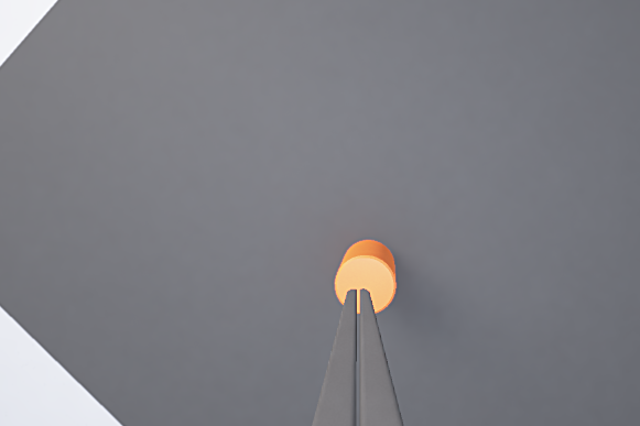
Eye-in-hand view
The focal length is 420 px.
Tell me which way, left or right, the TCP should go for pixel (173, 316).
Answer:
left
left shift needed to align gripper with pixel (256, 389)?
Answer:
yes
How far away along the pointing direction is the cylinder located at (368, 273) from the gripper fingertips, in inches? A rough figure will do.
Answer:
2 inches
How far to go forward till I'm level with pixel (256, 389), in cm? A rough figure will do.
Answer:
5 centimeters
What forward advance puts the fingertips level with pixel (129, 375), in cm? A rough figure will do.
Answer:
6 centimeters
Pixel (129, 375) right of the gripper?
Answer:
no
